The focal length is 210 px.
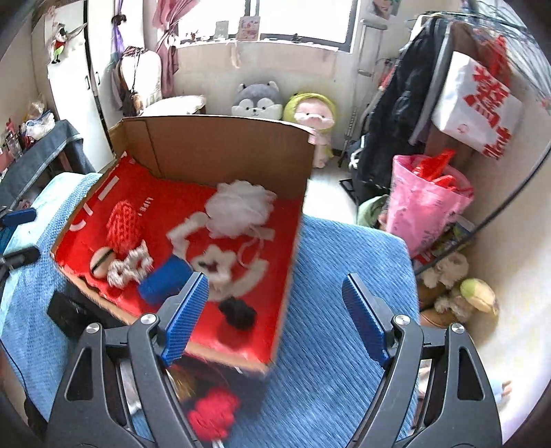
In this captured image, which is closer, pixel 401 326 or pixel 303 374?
pixel 401 326

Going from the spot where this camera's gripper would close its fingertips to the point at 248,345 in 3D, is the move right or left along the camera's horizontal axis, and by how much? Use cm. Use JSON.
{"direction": "left", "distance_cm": 3.0}

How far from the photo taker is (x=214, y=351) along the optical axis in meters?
0.192

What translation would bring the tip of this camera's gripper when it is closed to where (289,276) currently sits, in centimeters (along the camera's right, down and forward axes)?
(1.3, 1.6, 6.7)

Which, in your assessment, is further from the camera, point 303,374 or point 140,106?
point 140,106

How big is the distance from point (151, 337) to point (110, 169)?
1.245 ft

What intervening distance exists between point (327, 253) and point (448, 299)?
67.6cm

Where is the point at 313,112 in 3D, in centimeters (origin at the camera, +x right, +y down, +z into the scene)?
(28.7, -77.8, 138.7)

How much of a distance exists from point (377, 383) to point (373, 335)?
212 mm

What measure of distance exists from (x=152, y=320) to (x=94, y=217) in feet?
1.120

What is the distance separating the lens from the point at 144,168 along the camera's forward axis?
0.370 meters

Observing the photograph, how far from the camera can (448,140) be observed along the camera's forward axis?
1.898 feet

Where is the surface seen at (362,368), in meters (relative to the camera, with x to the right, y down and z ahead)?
(0.108, 0.181, 0.196)

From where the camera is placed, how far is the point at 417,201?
595 millimetres

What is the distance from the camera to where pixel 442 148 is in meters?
0.617

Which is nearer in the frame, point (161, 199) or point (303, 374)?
point (303, 374)

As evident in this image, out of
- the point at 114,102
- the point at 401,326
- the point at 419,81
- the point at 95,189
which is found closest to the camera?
the point at 401,326

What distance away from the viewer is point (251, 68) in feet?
4.532

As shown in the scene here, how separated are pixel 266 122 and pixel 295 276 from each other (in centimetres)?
20.8

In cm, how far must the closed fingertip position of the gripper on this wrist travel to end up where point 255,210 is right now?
14.5

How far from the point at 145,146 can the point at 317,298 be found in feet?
1.261

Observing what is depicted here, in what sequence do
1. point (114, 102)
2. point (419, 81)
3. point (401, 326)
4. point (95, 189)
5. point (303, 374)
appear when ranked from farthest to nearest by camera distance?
point (114, 102)
point (419, 81)
point (95, 189)
point (303, 374)
point (401, 326)

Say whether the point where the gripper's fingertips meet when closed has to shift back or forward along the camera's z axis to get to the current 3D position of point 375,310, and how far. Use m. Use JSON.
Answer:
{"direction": "back", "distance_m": 0.054}

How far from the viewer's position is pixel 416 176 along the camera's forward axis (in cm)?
57.2

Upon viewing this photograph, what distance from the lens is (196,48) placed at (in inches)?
50.94

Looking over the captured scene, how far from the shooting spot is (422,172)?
62.2 centimetres

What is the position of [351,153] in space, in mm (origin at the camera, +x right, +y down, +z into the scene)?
(515, -446, 1310)
